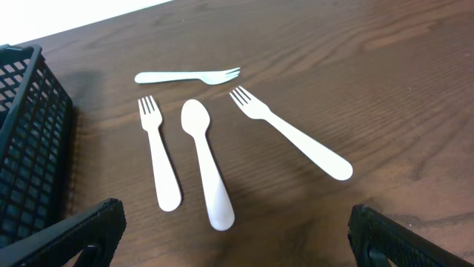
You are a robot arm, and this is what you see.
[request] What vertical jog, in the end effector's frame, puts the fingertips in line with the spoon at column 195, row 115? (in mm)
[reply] 34 mm down
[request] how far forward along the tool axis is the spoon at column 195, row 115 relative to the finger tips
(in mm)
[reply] 208 mm
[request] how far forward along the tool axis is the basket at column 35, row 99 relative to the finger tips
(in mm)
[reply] 171 mm
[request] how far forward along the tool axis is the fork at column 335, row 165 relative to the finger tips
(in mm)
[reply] 125 mm
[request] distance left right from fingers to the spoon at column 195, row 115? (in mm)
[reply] 51 mm to the left
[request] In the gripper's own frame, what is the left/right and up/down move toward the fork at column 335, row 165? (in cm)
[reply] 9.6 cm to the right, then 5.4 cm down
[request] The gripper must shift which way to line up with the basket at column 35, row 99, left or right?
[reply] left
